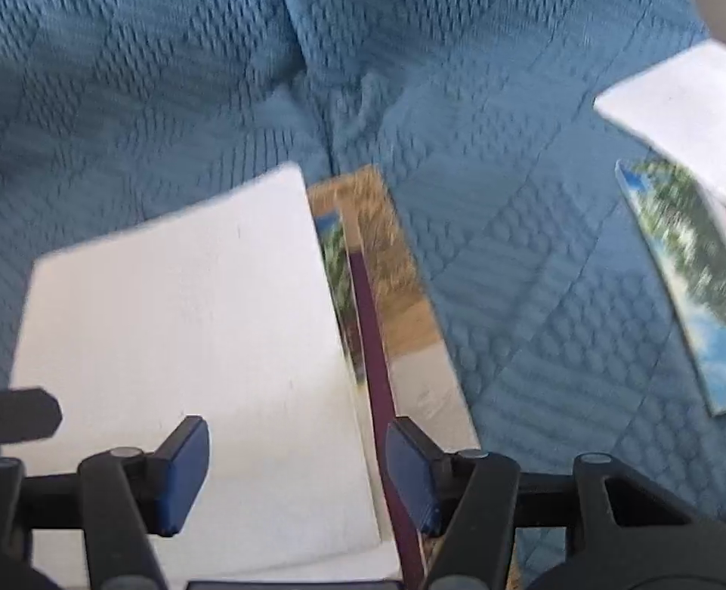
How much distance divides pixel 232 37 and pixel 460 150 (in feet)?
0.700

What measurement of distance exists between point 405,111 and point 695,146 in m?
0.210

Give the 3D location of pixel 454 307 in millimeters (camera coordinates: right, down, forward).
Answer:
(49, 6, 297)

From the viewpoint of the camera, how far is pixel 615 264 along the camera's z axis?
11.40 inches

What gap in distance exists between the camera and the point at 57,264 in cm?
30.3

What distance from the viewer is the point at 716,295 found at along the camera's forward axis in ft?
0.862

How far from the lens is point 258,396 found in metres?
0.234

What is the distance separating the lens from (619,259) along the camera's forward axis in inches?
11.48

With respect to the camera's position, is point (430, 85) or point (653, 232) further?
point (430, 85)

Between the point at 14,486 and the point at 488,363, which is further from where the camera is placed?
the point at 488,363

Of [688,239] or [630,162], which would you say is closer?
[688,239]

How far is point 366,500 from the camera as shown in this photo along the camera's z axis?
199mm

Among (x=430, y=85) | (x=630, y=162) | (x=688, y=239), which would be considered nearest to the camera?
(x=688, y=239)

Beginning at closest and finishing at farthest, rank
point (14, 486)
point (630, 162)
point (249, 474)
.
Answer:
1. point (14, 486)
2. point (249, 474)
3. point (630, 162)

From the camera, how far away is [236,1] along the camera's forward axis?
0.396 m

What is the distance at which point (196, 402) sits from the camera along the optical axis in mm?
238

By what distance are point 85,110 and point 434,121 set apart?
1.024 ft

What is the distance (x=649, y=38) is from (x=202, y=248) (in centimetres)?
40.2

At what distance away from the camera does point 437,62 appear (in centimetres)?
41.8

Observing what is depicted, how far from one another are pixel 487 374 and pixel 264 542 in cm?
13.3

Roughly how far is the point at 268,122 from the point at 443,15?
0.164m

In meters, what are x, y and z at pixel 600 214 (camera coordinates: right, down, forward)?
(0.142, -0.047, 0.310)

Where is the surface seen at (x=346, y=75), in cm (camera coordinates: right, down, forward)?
(-1.0, -17.3, 41.9)
